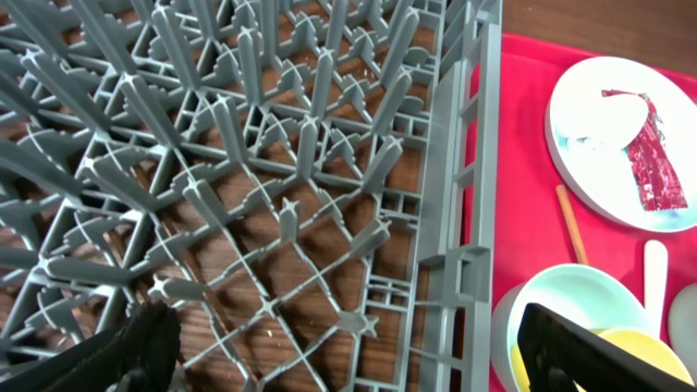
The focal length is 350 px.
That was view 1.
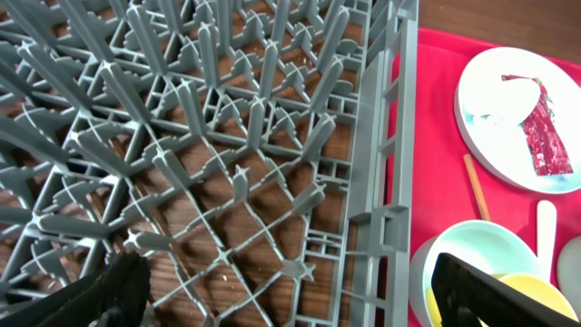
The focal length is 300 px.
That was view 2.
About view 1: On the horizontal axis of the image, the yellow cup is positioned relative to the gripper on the right.
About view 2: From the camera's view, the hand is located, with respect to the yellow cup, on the left.
